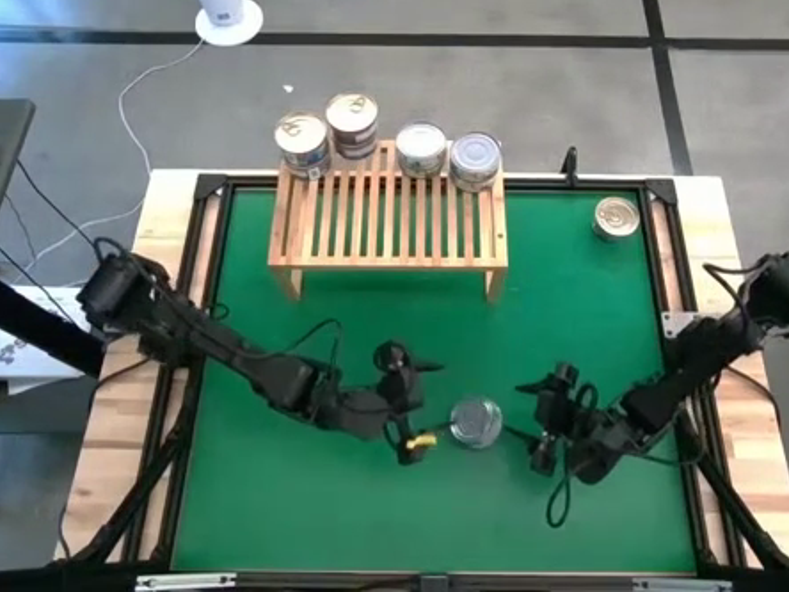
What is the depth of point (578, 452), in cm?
78.1
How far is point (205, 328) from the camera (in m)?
0.681
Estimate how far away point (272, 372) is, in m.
0.729
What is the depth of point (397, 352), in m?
0.827
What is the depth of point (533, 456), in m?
0.869
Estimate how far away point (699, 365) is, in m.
0.721
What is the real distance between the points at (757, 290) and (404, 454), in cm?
50.9
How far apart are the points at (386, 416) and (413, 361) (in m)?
0.093
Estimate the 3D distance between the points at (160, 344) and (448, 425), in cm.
46.1
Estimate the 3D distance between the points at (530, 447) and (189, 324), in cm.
53.8
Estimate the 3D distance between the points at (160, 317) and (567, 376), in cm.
60.3
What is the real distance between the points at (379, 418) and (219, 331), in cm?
22.4
